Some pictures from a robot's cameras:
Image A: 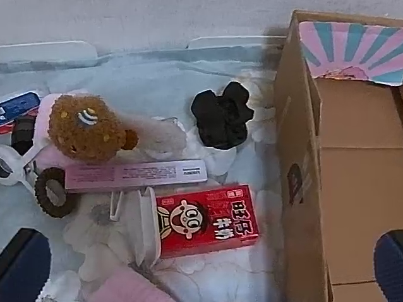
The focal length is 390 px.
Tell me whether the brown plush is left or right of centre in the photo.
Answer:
left
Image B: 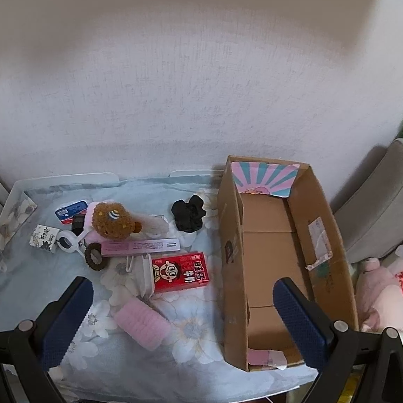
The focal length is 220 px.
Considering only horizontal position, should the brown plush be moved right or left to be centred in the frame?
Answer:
right
